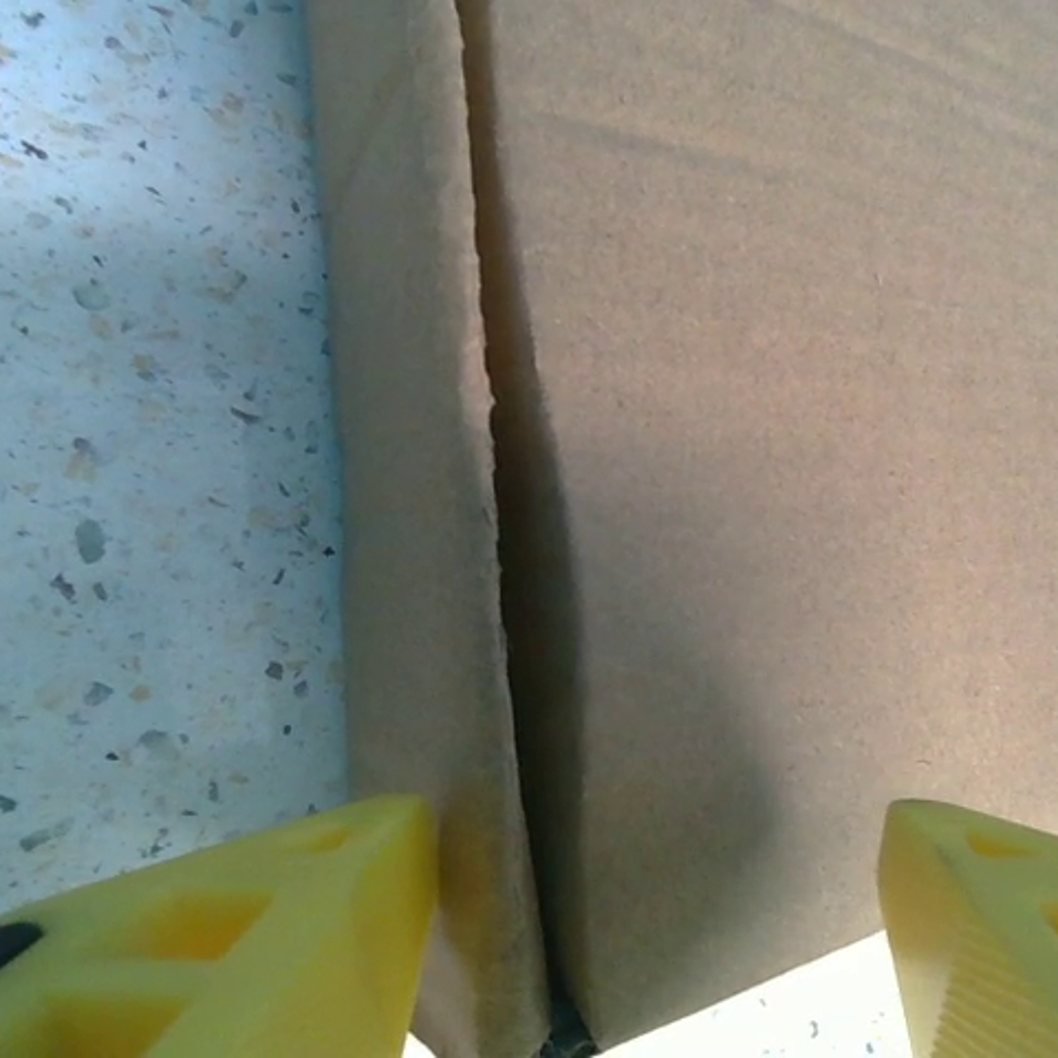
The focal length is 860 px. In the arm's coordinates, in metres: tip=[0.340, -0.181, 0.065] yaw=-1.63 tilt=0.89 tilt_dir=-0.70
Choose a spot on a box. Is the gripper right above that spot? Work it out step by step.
Box: pixel (854, 373)
Spot straight below the gripper: (654, 842)
Gap right in the picture ≈ 0.034 m
Gap up in the picture ≈ 0.061 m
Picture right, in the arm's axes = (cos(yaw), sin(yaw)) = (cos(-1.63), sin(-1.63)) = (-0.059, -0.998)
Picture up, in the arm's axes = (-sin(yaw), cos(yaw)) = (0.998, -0.059)
Move = gap right · picture right + gap up · picture up = 0.034 · (-0.059, -0.998) + 0.061 · (0.998, -0.059) = (0.059, -0.038) m
New position = tip + move = (0.340, -0.181) + (0.059, -0.038) = (0.399, -0.219) m
Distance to move = √(0.059² + (-0.038)²) = 0.070 m
Lined up (within 0.02 m)? 0.070 ≥ 0.02, so no
